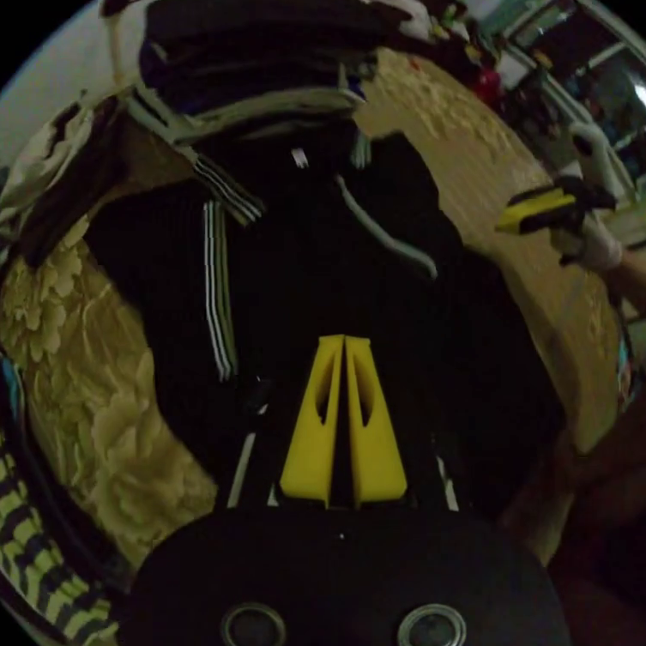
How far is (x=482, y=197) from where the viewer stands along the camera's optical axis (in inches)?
15.29

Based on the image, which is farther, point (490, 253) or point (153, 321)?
point (490, 253)

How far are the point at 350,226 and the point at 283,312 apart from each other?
0.416 feet

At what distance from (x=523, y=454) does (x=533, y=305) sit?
0.927 ft

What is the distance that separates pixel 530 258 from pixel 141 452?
2.354 ft

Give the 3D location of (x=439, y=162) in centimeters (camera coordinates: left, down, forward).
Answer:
(-21.3, -31.9, 38.0)

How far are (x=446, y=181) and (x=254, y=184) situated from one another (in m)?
0.34

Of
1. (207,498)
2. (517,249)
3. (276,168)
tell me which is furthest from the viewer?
(517,249)

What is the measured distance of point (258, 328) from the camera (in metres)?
0.23

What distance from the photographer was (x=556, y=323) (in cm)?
37.4

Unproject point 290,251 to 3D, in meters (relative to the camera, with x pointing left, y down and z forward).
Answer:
(0.035, -0.075, 0.250)

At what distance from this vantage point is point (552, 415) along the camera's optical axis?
270 millimetres

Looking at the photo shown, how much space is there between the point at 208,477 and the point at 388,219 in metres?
0.35

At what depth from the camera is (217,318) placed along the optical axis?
216 millimetres

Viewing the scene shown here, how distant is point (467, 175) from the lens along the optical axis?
0.40 m

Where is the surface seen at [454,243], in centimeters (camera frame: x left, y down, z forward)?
(-17.9, -11.6, 29.7)

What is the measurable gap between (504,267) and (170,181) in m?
0.54

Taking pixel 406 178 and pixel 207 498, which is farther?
pixel 406 178

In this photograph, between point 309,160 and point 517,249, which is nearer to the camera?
point 309,160

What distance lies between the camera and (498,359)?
0.28 meters

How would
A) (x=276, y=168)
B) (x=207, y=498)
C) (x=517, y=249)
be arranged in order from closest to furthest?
(x=207, y=498), (x=276, y=168), (x=517, y=249)

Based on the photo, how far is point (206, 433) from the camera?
203mm

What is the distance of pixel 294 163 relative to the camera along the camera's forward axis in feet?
0.89
